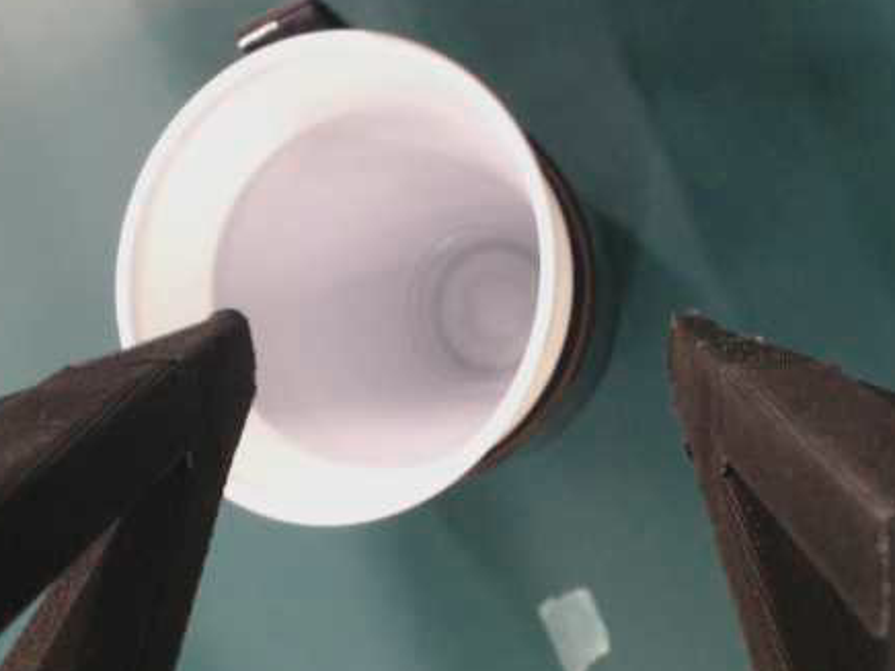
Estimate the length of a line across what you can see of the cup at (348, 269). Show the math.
Physical size ≈ 7.8 cm
Edges: (218, 77), (481, 466)
Size in pixels = √((481 − 218)² + (466 − 77)²) = 470 px
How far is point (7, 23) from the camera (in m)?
0.322
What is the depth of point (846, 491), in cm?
9.4
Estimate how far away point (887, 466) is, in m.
0.096
